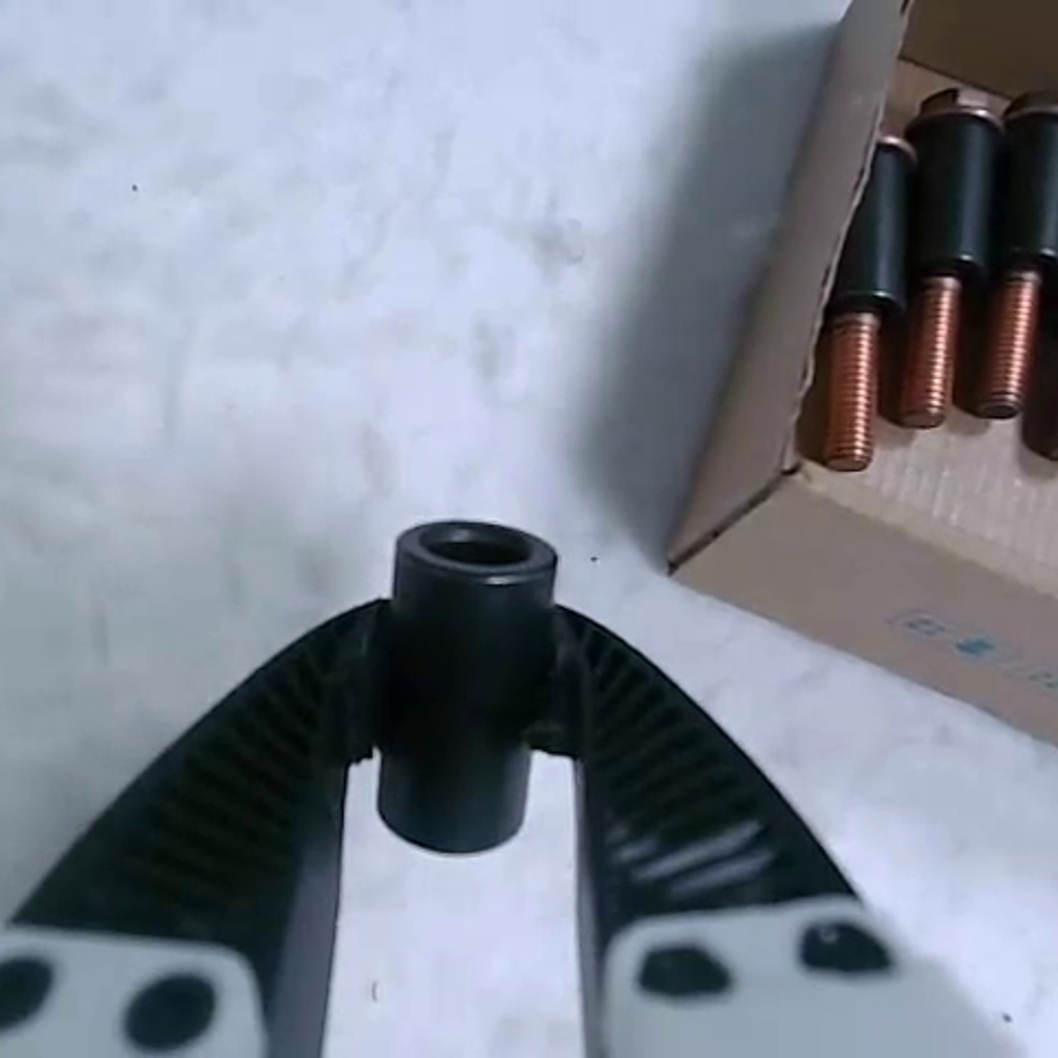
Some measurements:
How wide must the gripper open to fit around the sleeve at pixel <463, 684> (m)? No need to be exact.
0.02 m.
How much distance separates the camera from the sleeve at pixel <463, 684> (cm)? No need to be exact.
12 cm.
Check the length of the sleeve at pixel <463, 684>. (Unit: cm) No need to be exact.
4 cm.
